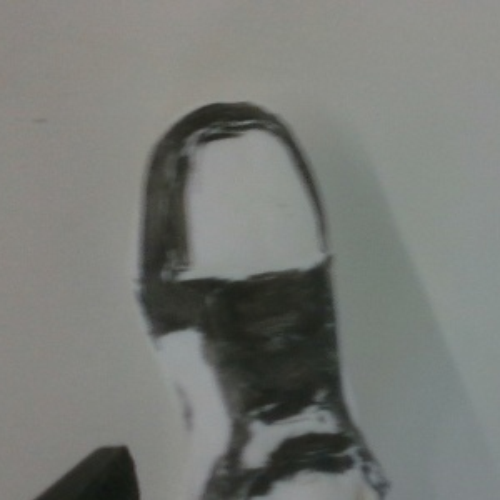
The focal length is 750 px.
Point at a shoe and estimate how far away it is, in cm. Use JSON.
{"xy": [257, 367], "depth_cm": 19.0}
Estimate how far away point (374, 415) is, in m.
0.263
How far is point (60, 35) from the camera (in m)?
0.206
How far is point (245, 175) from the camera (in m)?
0.197
